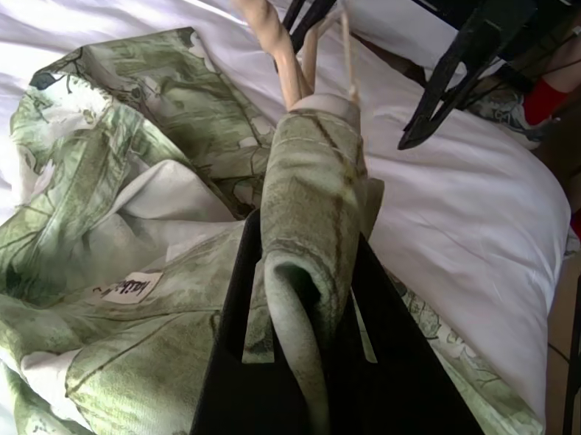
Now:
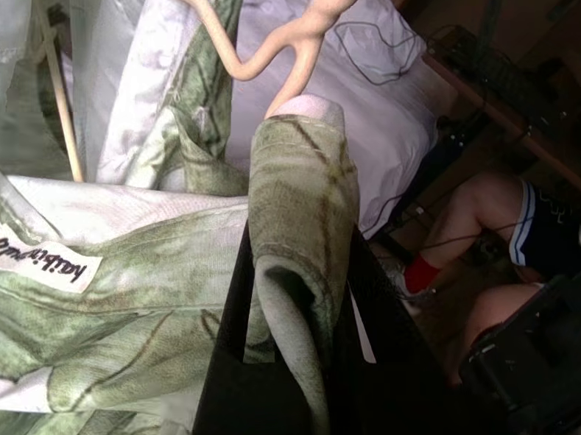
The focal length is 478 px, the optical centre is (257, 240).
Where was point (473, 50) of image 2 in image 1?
out of view
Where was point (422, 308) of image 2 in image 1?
[543, 140]
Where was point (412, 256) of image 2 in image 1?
[532, 83]
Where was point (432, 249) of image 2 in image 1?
[560, 71]
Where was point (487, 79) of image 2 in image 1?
out of view
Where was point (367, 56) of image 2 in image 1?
out of view
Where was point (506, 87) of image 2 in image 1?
out of view
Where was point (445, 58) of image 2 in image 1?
out of view
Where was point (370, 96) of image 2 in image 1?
out of view
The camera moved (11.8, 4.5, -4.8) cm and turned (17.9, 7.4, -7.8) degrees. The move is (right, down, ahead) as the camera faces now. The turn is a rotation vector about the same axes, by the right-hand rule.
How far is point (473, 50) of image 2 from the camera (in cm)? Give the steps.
Same point in image 1: out of view, so can't triangulate
Depth by eye ~ 100.9 cm
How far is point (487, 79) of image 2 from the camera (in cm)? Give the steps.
Same point in image 1: out of view, so can't triangulate
Depth by eye ~ 95.4 cm
